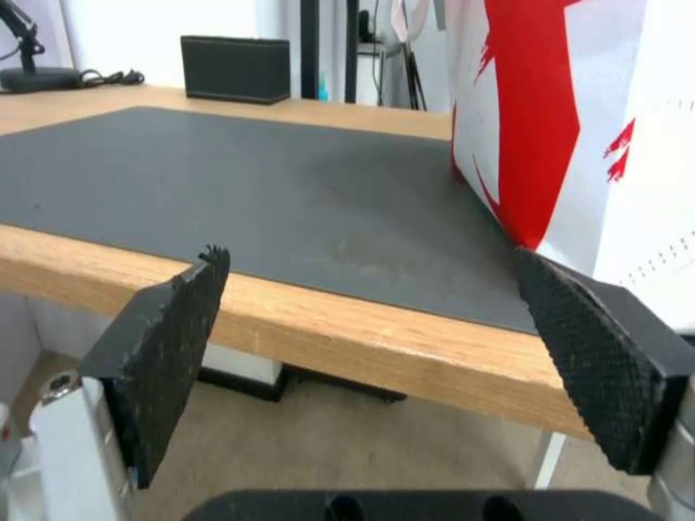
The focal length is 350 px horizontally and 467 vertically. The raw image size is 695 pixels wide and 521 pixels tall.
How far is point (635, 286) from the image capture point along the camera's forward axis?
0.20 meters

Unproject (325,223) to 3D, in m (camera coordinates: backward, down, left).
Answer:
(-0.309, -0.026, 0.022)

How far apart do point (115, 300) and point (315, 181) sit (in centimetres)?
20.9

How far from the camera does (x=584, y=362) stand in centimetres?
9.4

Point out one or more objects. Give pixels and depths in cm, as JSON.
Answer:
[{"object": "bag", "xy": [578, 108], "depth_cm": 18.7}]

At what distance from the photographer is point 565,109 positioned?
0.19 metres

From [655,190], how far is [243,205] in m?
0.30

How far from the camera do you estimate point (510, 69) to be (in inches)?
8.89

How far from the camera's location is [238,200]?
0.34 meters

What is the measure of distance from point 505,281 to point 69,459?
0.24 metres

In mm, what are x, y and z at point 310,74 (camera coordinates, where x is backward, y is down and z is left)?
(-965, -389, 110)

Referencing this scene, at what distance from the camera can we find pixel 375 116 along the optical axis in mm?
712

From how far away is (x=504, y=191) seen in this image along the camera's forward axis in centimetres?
25.4

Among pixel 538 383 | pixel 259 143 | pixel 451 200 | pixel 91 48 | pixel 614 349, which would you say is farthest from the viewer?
pixel 91 48

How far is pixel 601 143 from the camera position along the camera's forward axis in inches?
7.11

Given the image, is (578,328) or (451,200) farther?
(451,200)

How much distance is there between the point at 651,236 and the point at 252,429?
1165 mm

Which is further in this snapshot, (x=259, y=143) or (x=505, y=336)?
(x=259, y=143)
